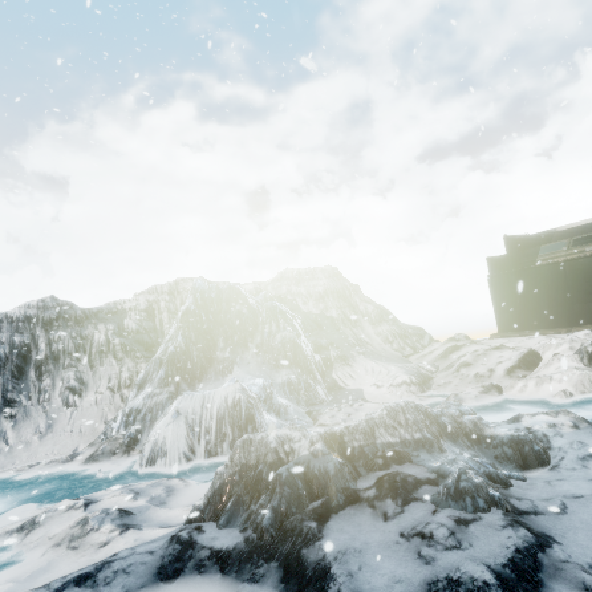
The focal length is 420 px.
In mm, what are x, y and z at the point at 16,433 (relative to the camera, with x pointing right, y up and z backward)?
(-8324, -4070, -13871)

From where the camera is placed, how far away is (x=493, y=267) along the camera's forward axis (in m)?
19.8

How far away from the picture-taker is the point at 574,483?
530cm

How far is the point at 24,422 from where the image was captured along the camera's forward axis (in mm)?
14222

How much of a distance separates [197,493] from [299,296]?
13.6 metres

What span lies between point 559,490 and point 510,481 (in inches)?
21.8

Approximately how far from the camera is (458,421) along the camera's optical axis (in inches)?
271

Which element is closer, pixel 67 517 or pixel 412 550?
pixel 412 550

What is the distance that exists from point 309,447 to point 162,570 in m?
2.08

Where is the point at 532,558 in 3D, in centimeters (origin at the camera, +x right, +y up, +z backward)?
(213, -233, -385)

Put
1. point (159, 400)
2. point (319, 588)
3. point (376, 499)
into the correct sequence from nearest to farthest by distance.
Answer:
point (319, 588) → point (376, 499) → point (159, 400)

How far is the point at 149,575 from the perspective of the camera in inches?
199

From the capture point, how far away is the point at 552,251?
1749cm

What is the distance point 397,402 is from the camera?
261 inches

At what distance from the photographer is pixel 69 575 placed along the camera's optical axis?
5.25 m

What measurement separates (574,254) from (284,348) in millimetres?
12285

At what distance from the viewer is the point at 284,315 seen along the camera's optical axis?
1724cm

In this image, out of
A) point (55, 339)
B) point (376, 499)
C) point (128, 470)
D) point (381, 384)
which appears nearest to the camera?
point (376, 499)

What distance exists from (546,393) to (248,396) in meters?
7.46

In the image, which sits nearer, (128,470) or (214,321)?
(128,470)

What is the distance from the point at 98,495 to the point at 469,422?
6.48 metres

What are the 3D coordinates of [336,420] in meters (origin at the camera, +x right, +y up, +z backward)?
(1.09, -3.17, -11.21)

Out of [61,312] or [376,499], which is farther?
[61,312]
